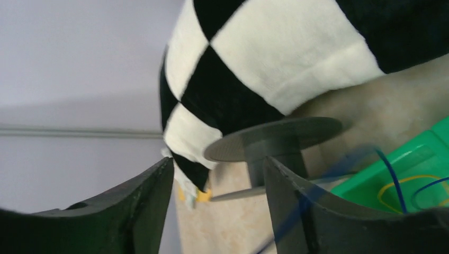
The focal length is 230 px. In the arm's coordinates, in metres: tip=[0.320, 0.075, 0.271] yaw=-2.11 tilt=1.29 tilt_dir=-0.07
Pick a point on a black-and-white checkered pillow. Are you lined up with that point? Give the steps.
Black-and-white checkered pillow: at (261, 53)
Spot straight below the gripper: (393, 163)
Gap right in the image: about -0.068 m
Gap up in the image: about 0.134 m
Image right, in the arm's axes = (cos(yaw), sin(yaw)) = (cos(-2.11), sin(-2.11)) = (-0.513, -0.858)
Image up, in the arm's axes = (-sin(yaw), cos(yaw)) = (0.858, -0.513)
Move = gap right * image right + gap up * image up = -0.068 * (-0.513, -0.858) + 0.134 * (0.858, -0.513) = (0.150, -0.010) m
New position = tip + move = (0.320, 0.075) + (0.150, -0.010) = (0.470, 0.065) m
Length of the move = sqrt(0.150^2 + (-0.010)^2) = 0.150 m
Lined up (within 0.02 m)? 0.150 >= 0.02, so no
